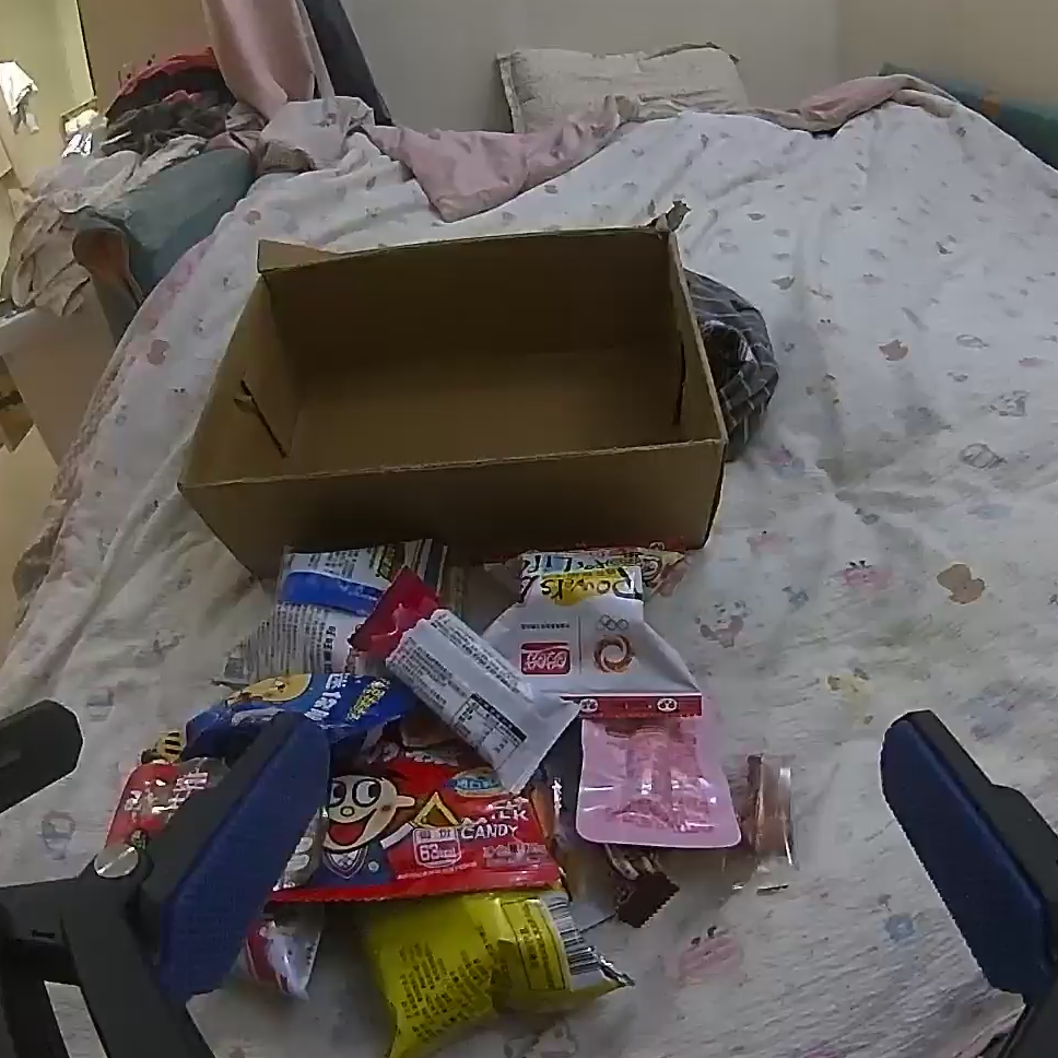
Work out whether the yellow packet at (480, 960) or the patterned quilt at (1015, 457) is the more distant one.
patterned quilt
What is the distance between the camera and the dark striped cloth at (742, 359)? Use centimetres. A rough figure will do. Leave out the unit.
43
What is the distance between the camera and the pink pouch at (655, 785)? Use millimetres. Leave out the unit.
243
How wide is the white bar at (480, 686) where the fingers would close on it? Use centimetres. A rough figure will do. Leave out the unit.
4
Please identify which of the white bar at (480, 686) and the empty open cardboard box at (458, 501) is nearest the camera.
white bar
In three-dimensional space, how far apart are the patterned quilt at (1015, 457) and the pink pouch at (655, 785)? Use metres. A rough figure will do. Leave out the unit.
0.30
